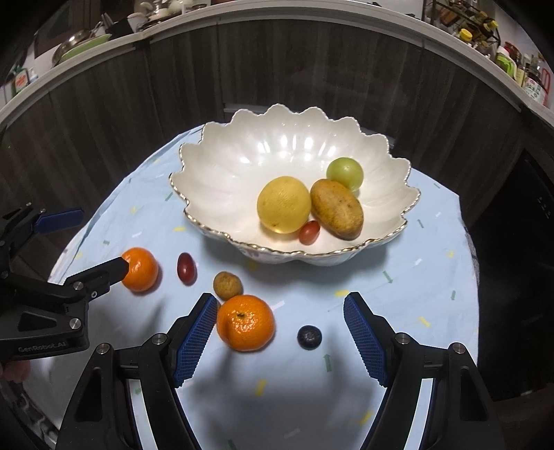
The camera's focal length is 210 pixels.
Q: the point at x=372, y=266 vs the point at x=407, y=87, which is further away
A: The point at x=407, y=87.
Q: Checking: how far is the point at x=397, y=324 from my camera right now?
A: Approximately 6.9 in.
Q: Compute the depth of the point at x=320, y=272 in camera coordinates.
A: Approximately 8.2 in.
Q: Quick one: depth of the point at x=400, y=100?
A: Approximately 16.5 in.
